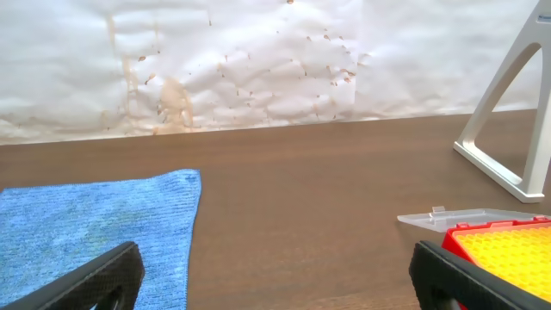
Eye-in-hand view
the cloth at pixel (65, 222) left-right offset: left by 0.279 m
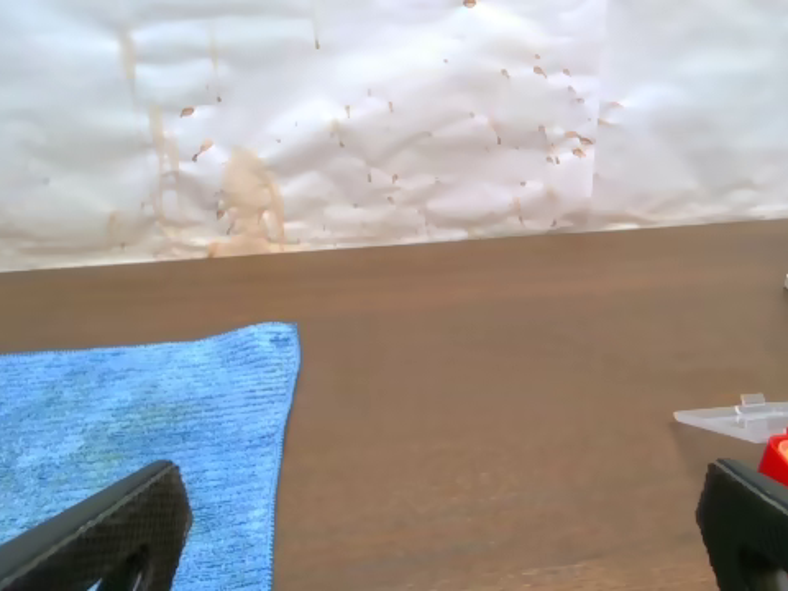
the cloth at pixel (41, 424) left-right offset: left by 0.278 m
